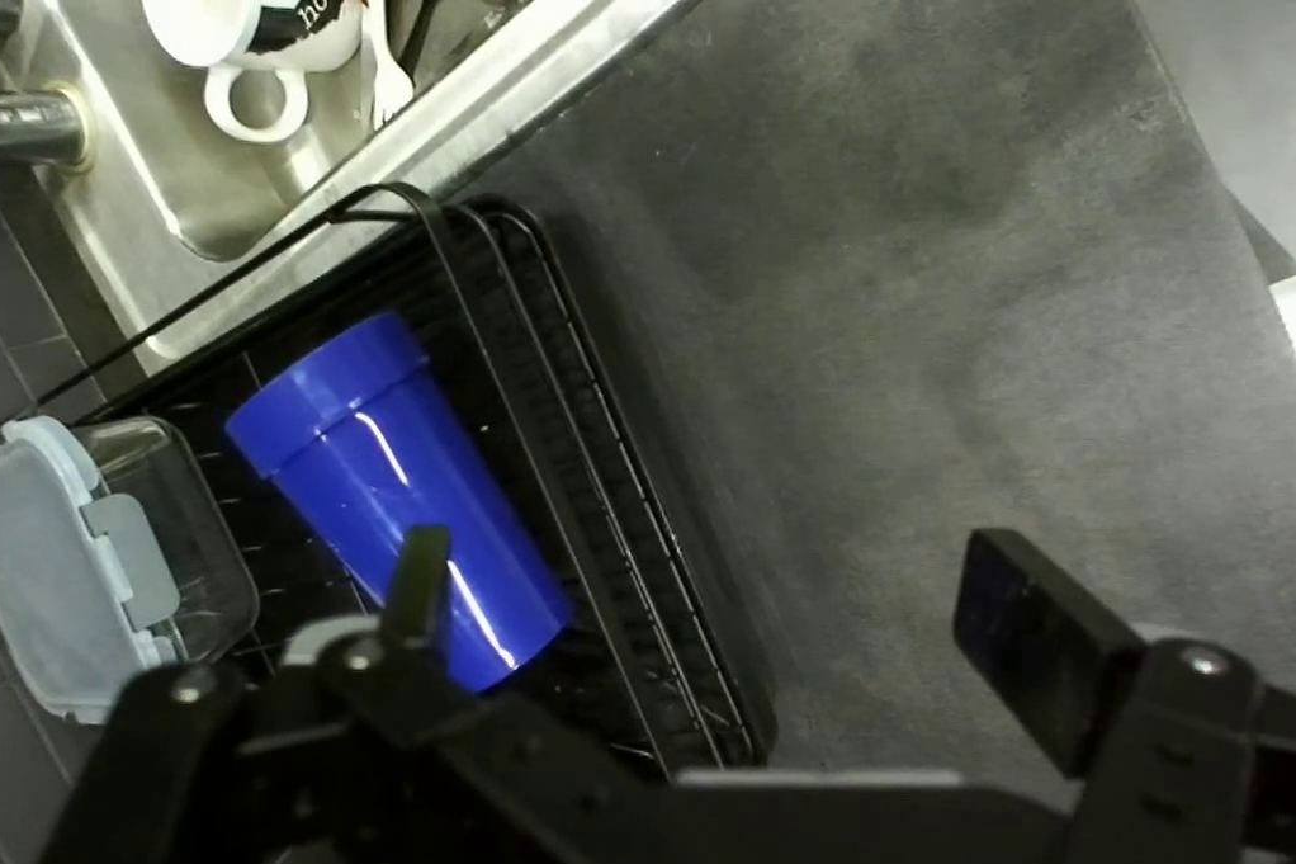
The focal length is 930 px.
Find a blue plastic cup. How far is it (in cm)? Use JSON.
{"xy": [410, 470], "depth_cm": 37.5}
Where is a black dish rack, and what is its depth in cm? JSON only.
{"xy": [599, 509], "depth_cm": 40.6}
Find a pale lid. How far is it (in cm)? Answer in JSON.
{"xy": [48, 571], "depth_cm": 45.9}
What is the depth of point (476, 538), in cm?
38.0
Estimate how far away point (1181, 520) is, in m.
0.33
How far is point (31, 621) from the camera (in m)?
0.50
